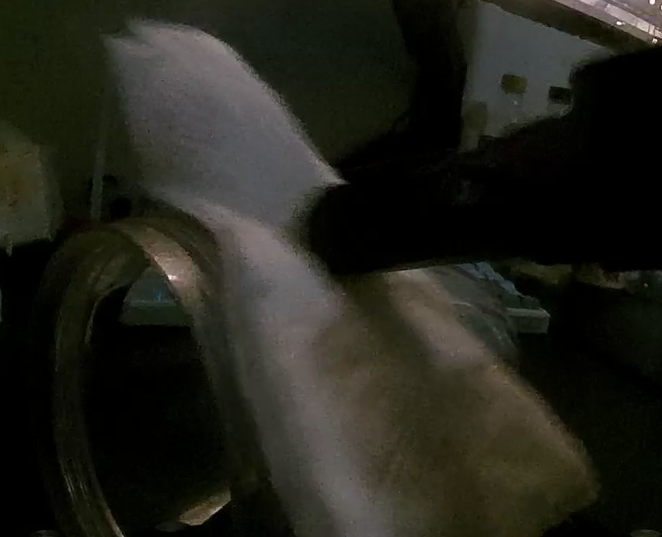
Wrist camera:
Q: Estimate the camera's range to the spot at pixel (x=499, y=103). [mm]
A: Close to 753 millimeters.
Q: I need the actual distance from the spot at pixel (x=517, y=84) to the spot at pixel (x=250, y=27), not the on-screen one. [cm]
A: It comes to 35.7 centimeters.
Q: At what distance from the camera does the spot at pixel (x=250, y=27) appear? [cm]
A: The camera is 68.0 centimeters from the spot at pixel (x=250, y=27).
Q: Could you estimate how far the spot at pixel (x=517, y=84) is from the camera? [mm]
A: It's about 753 millimeters away.
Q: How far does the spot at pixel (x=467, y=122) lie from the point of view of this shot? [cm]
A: Close to 74.9 centimeters.
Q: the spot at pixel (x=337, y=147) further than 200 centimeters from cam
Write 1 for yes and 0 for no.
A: 0
